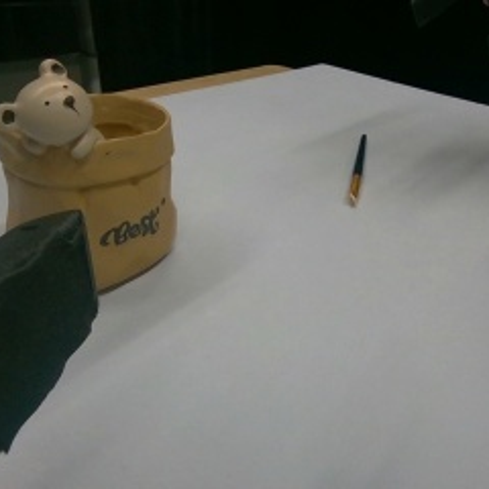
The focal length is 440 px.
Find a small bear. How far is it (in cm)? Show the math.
Location: (49, 113)
Edge pixels: (25, 146), (84, 90)
Size in pixels = √((84 − 25)² + (146 − 90)²) = 81 px
Real size ≈ 3.2 cm
Depth = focal length × real size ÷ size in pixels = 440 × 3.2 ÷ 81 = 17.4 cm
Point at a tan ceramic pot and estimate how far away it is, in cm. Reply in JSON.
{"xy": [113, 184], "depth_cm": 19.4}
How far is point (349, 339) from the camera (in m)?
0.211
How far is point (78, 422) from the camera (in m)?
0.161
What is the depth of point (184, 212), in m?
0.294
